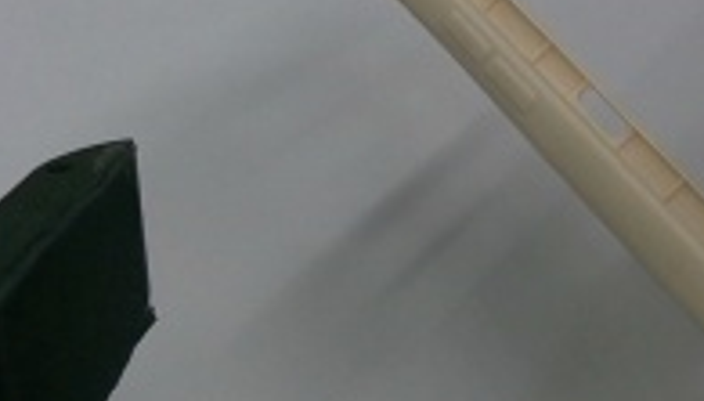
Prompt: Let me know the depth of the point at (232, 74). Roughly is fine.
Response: 313 mm or so.

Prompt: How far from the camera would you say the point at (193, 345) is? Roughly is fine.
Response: 249 mm or so.

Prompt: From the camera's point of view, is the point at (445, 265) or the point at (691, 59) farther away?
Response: That would be the point at (691, 59).

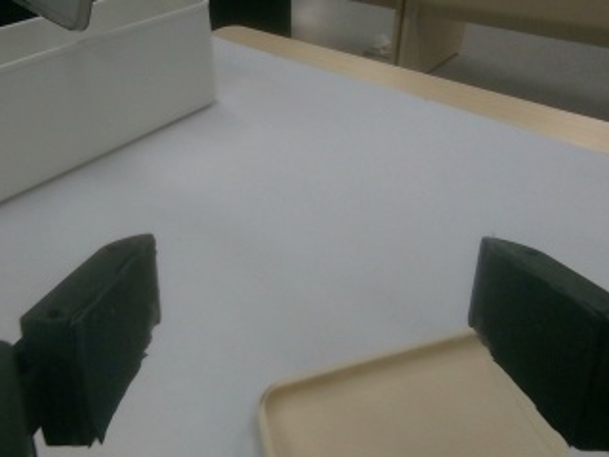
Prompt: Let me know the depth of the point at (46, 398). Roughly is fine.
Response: 62 mm or so.

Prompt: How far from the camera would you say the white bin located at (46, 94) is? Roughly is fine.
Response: 287 mm or so.

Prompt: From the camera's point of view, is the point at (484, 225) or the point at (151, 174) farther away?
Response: That would be the point at (151, 174).

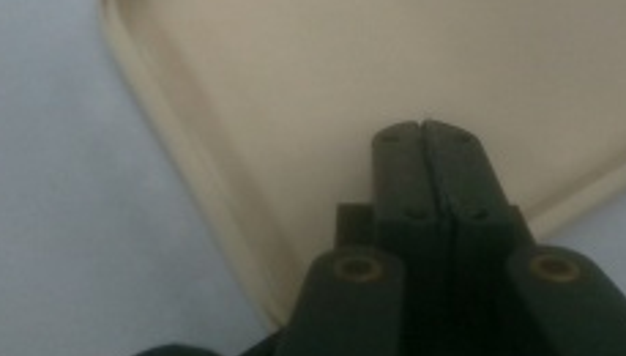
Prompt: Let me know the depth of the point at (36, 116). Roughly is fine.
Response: 116 mm or so.

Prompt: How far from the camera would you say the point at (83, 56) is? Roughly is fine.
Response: 116 mm or so.

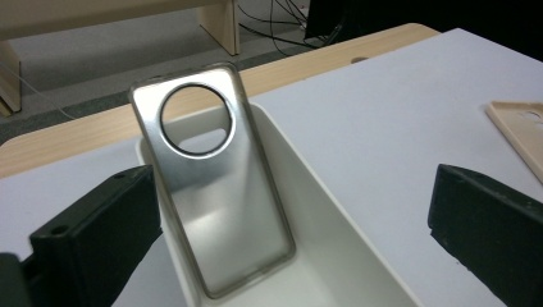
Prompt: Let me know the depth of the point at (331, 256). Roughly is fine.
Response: 188 mm or so.

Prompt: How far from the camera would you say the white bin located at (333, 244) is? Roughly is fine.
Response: 179 mm or so.

